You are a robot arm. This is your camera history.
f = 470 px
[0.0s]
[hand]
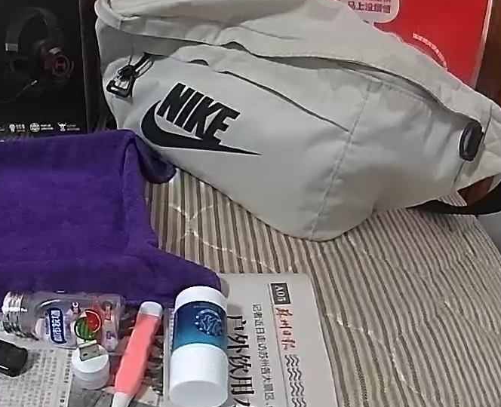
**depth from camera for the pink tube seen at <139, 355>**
277 mm

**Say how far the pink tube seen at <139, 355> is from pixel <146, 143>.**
270 mm

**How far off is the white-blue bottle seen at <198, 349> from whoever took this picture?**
263 mm

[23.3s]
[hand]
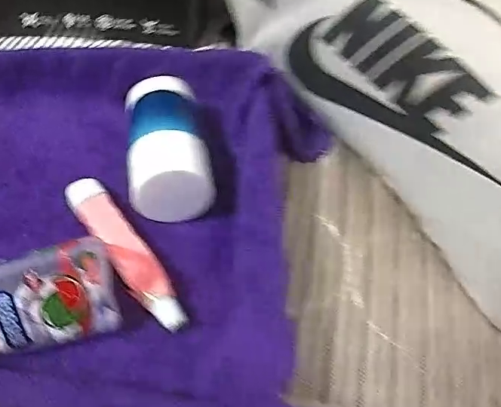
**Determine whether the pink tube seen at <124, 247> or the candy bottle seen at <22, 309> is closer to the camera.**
the candy bottle

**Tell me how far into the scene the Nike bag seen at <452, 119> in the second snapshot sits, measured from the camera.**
198 mm

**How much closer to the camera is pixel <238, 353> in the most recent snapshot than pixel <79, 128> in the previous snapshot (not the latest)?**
381 mm

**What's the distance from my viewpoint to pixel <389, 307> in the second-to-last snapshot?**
375 mm

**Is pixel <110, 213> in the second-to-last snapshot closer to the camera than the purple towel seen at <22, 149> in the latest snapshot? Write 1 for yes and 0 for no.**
0

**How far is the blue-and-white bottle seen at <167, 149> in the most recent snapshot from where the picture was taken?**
203 mm

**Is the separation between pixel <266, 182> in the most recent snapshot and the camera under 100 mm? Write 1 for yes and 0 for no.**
0

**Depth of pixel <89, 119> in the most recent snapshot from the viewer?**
263 mm

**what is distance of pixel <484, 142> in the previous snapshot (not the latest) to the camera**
389 mm

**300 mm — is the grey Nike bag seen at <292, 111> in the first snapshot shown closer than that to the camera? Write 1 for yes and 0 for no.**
0

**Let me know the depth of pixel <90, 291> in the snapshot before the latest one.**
308 mm

